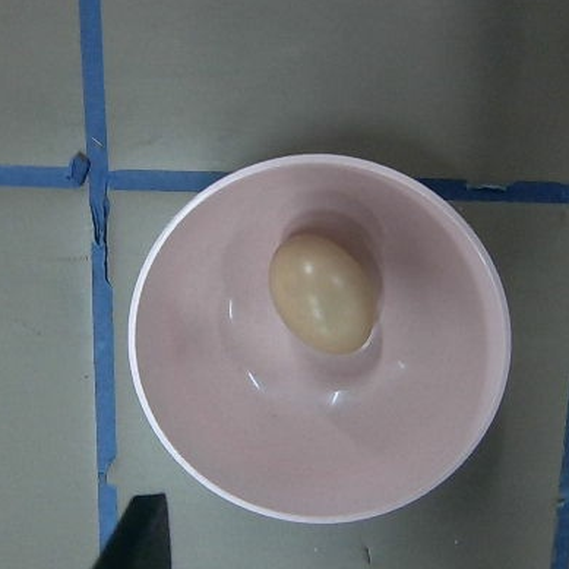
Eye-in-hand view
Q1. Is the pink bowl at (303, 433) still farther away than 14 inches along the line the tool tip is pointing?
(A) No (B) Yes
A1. (A)

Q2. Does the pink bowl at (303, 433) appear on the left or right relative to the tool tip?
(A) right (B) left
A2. (B)

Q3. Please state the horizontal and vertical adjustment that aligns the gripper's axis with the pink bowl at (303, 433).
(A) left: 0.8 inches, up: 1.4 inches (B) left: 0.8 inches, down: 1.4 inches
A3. (B)

